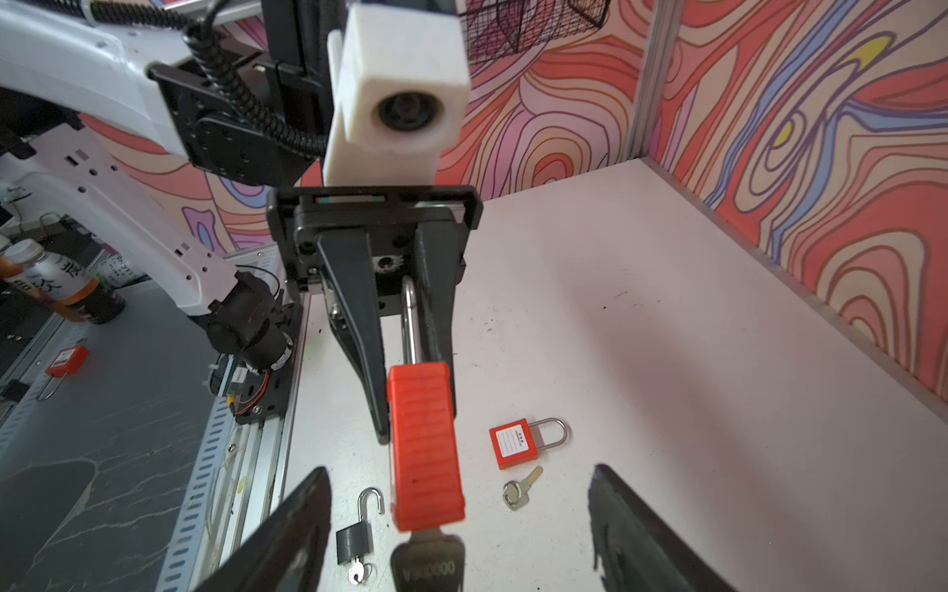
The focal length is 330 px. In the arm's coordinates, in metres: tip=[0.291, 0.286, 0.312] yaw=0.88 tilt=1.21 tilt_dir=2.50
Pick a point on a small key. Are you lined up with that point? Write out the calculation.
Small key: at (515, 488)
Spot straight below the gripper: (454, 490)
Gap right in the image ~ 0.027 m
Gap up in the image ~ 0.071 m
Image right, in the arm's axes = (cos(yaw), sin(yaw)) = (cos(0.88), sin(0.88)) = (0.637, 0.771)
Image up, in the arm's axes = (-sin(yaw), cos(yaw)) = (-0.771, 0.637)
Move = gap right * image right + gap up * image up = 0.027 * (0.637, 0.771) + 0.071 * (-0.771, 0.637) = (-0.038, 0.066) m
New position = tip + move = (0.291, 0.286) + (-0.038, 0.066) = (0.253, 0.352) m
Length of the move = sqrt((-0.038)**2 + 0.066**2) = 0.076 m
Lined up (within 0.02 m)? 0.076 >= 0.02, so no
